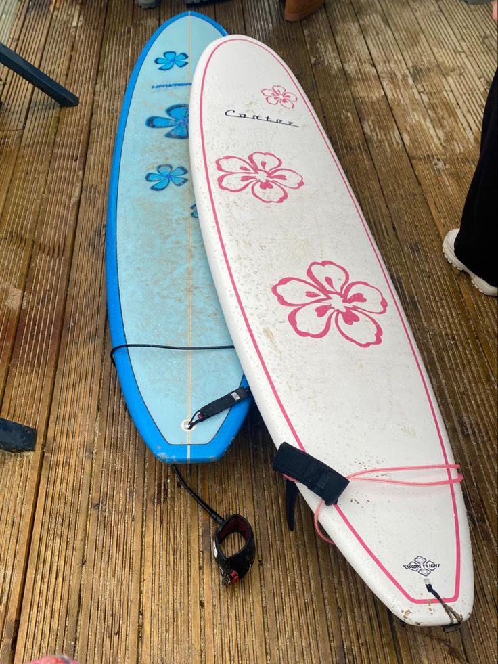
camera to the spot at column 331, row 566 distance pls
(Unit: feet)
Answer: Around 8.7 ft
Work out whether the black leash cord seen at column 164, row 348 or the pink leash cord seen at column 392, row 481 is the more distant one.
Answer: The black leash cord
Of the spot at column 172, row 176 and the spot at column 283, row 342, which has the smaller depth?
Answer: The spot at column 283, row 342
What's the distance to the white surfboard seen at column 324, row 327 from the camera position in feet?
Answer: Around 9.3 ft
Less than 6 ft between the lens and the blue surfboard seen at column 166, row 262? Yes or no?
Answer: No
